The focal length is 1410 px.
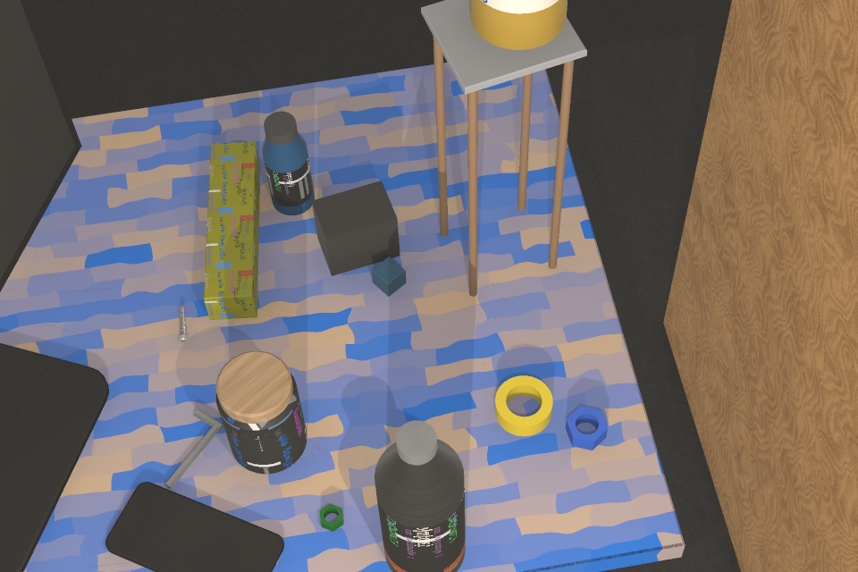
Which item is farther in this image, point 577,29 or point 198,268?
point 577,29

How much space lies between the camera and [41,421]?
1.27m

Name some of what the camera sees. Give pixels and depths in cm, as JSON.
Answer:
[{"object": "cube", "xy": [389, 276], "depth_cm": 132.5}]

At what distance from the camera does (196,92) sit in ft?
7.66

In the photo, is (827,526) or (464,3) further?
(827,526)

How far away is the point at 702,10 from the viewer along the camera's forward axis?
240.4cm

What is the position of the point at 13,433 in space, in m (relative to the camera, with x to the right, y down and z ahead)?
(-0.371, 0.132, 1.260)

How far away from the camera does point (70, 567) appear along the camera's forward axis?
1.20 metres

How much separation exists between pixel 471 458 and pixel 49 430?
0.38 m

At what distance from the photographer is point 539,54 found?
1.09 metres

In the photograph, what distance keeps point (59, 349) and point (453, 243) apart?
386mm

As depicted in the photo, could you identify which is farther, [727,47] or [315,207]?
[727,47]

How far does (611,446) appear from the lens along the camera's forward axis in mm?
1248

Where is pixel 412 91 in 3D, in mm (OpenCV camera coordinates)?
(-17, -204, 1479)

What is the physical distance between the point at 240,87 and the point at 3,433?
1.17 meters

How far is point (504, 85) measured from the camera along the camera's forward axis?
148.0 cm

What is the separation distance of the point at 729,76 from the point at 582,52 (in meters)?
0.52

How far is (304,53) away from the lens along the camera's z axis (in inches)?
93.54
